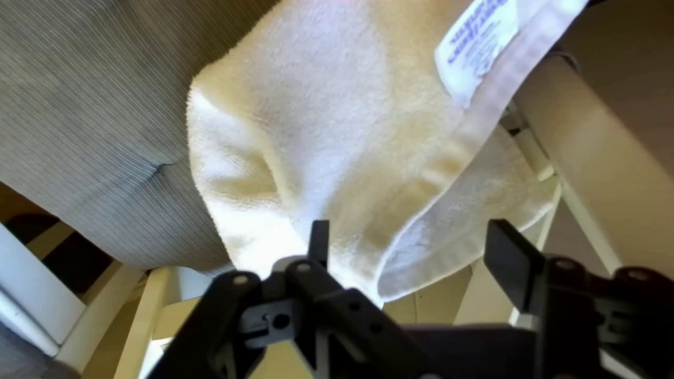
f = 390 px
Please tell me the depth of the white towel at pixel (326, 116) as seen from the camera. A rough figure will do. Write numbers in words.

eighteen centimetres

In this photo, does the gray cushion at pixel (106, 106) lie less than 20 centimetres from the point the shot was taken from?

no

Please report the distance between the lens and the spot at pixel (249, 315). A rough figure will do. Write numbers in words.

eleven centimetres

